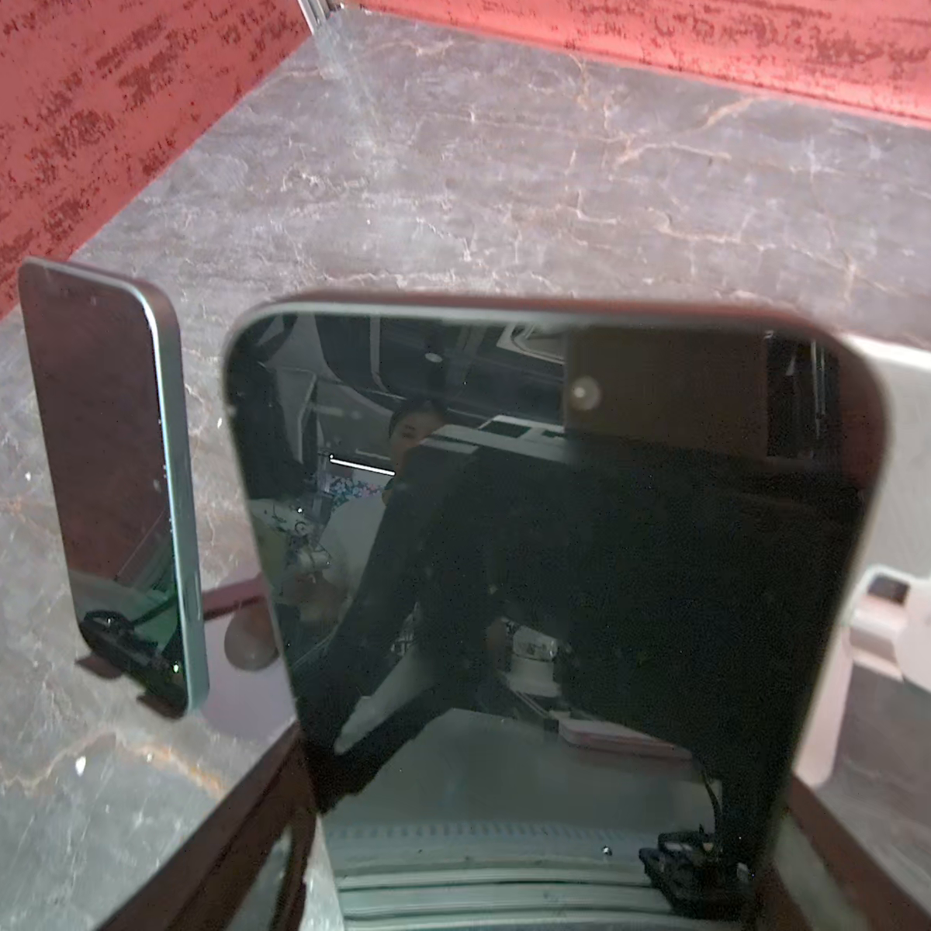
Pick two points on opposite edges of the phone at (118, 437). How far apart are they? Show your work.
True span ≈ 14.9 cm
Edge pixels: (91, 269), (163, 712)
Span in the image = √((163 - 91)² + (712 - 269)²) = 449 px
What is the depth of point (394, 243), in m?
0.378
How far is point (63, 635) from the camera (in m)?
0.293
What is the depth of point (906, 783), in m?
0.200
